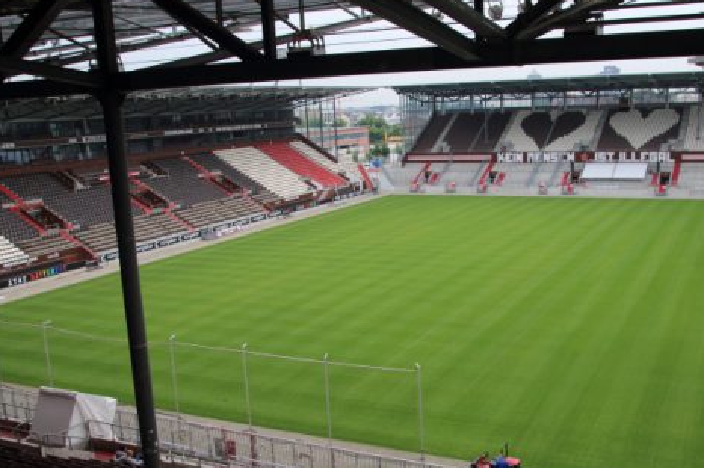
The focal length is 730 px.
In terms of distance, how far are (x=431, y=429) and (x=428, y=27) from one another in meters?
11.9

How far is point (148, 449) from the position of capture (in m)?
10.8

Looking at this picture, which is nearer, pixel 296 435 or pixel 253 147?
pixel 296 435

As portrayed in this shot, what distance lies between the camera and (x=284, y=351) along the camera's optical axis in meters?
22.8

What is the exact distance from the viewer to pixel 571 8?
7119mm

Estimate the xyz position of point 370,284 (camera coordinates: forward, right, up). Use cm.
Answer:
(3070, 80, -212)

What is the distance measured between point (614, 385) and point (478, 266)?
14816 mm

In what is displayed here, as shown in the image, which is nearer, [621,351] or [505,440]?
[505,440]

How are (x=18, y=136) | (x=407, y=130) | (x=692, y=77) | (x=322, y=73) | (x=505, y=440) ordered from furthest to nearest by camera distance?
1. (x=407, y=130)
2. (x=692, y=77)
3. (x=18, y=136)
4. (x=505, y=440)
5. (x=322, y=73)

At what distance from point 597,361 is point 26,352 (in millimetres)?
18062

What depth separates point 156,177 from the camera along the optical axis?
53.1m

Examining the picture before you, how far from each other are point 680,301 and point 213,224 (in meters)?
32.6

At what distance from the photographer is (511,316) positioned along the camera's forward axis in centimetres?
2487

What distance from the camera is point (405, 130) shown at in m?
75.2

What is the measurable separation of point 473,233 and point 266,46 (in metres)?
34.9

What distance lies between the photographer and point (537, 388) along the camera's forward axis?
18.6 meters

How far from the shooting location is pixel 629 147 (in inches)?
2507

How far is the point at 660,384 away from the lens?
18262 mm

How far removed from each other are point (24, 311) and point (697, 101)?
5828 centimetres

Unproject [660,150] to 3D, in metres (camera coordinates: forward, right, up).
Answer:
(61.87, 26.60, 7.23)

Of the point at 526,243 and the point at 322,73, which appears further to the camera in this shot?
the point at 526,243

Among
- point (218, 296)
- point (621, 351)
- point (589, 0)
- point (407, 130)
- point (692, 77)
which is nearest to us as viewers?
point (589, 0)

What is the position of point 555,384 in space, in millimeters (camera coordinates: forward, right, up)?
(18731, 5276, -3904)
